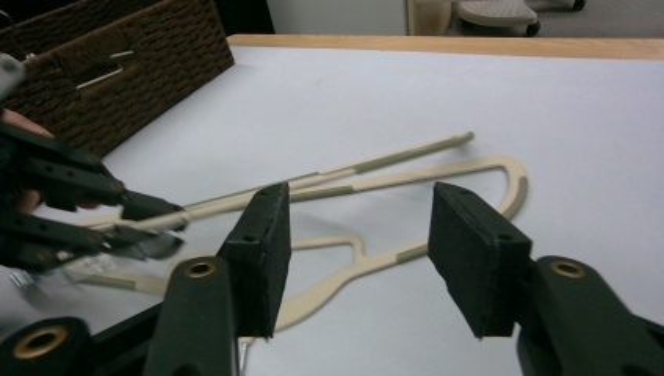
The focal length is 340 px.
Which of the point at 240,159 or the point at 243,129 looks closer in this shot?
the point at 240,159

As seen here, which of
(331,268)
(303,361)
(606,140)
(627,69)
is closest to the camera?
(303,361)

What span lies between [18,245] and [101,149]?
0.272m

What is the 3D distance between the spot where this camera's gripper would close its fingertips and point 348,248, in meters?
0.139

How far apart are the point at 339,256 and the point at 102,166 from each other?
164 mm

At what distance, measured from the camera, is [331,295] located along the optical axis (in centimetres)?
22.0

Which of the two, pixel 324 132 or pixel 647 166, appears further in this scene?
pixel 324 132

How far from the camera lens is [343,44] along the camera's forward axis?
54.4 cm

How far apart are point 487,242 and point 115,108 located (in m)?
0.453

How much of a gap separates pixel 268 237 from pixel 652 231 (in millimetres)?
252

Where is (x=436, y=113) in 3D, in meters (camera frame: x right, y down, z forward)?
(0.106, -0.075, 0.340)

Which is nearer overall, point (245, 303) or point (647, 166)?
point (245, 303)

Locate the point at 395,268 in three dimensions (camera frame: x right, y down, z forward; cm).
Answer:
(4.3, 5.3, 22.7)

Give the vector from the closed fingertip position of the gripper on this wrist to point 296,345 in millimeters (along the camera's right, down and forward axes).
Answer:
(-29, 86, 91)

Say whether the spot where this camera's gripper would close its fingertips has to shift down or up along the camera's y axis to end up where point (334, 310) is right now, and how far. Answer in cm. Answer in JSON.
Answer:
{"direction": "down", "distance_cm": 6.9}

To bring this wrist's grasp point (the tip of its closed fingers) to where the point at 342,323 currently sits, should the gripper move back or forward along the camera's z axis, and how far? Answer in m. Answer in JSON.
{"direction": "forward", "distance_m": 0.096}

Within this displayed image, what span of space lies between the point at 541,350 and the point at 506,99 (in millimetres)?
322

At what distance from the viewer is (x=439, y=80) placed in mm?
381

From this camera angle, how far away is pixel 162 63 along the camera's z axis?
0.439 meters

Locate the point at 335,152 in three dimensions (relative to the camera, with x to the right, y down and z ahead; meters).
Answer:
(0.005, -0.035, 0.328)

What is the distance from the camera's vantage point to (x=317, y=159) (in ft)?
1.071

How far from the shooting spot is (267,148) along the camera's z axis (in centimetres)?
35.8

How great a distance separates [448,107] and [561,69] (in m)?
0.127

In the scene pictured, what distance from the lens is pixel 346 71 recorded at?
1.458ft

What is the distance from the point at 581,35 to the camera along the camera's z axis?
1.519 m

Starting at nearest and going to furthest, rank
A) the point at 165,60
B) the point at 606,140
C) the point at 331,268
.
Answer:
the point at 331,268
the point at 606,140
the point at 165,60

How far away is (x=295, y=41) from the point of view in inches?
23.52
